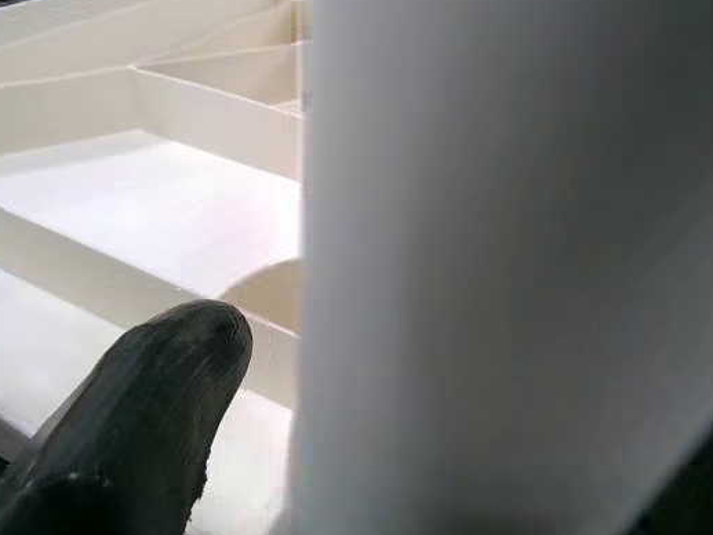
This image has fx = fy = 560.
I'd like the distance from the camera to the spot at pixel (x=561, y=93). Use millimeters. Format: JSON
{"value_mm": 49}

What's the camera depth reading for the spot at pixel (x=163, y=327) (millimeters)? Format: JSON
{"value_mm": 75}

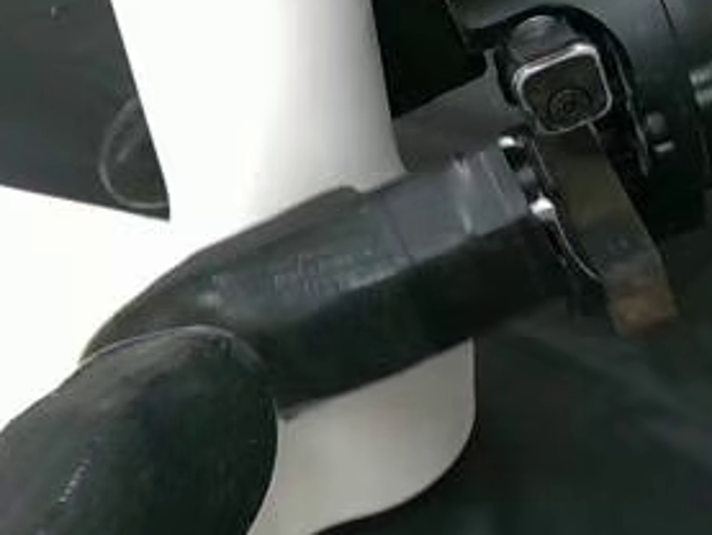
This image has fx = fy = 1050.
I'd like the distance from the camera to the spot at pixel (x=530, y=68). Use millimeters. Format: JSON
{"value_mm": 124}

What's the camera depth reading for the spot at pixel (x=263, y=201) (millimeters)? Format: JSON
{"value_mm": 137}

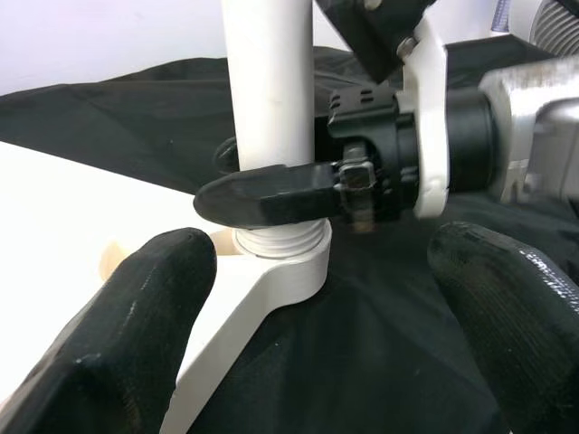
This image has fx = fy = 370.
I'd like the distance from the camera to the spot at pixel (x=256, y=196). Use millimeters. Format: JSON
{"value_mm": 141}

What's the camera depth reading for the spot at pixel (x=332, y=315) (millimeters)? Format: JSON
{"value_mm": 206}

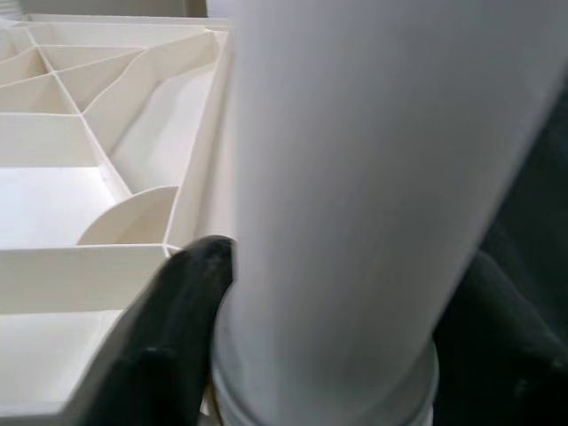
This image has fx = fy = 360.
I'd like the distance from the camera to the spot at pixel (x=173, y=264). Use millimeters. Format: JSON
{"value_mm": 71}

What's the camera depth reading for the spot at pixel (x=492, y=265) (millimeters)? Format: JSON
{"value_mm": 66}

